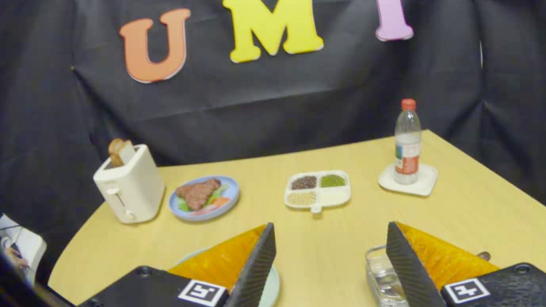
Tell me how far into the scene point (511, 160) sits, measured from the camera. No need to be exact. Spell it out.
=> Six hundred ninety-six millimetres
Please determine how far apart the white coaster located at (408, 181) and the bench located at (330, 270) are. No need to be exact. Spell it out.
=> Three hundred nine millimetres
need distance point (511, 160) to point (380, 81)
No need to be exact. Spell it out.
=> Six hundred eighty-nine millimetres
what's the gap in depth from the bench located at (330, 270) to the white coaster located at (408, 181)
No need to be exact. Spell it out.
=> One hundred fifty-two millimetres
